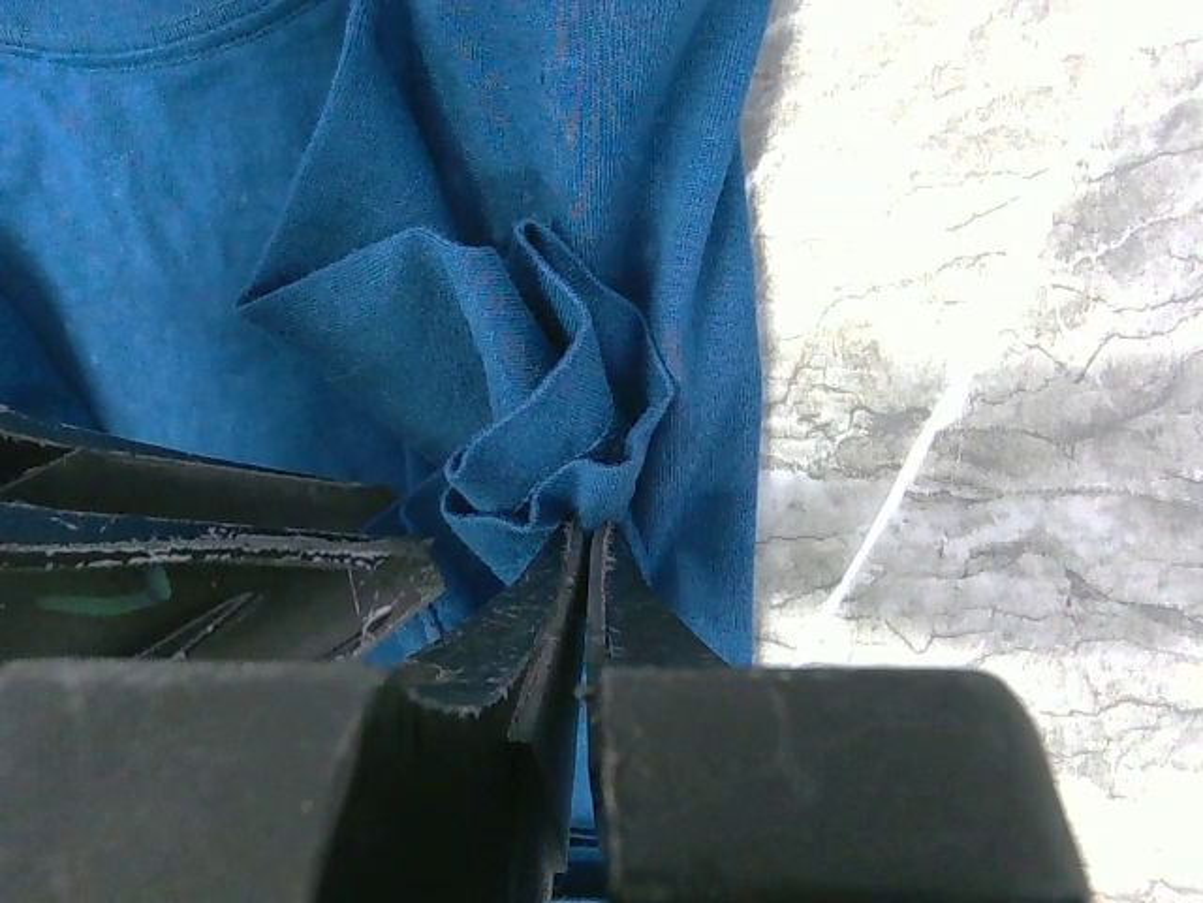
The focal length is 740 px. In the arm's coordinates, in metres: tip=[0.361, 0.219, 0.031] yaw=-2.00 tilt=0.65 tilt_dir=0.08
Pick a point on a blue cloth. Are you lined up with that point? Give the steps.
Blue cloth: at (416, 245)
Where the gripper would land if lowered straight down: (618, 509)
Offset right in the picture ≈ -0.025 m
Offset up in the picture ≈ 0.058 m
Picture right, in the arm's axes = (cos(yaw), sin(yaw)) = (cos(-2.00), sin(-2.00)) = (-0.416, -0.909)
Picture up, in the arm's axes = (-sin(yaw), cos(yaw)) = (0.909, -0.416)
Move = offset right × picture right + offset up × picture up = -0.025 × (-0.416, -0.909) + 0.058 × (0.909, -0.416) = (0.063, -0.001) m
Goal = tip + move = (0.361, 0.219) + (0.063, -0.001) = (0.424, 0.218) m
Length of the move = √(0.063² + (-0.001)²) = 0.063 m
Lined up (within 0.02 m)? 0.063 ≥ 0.02, so no
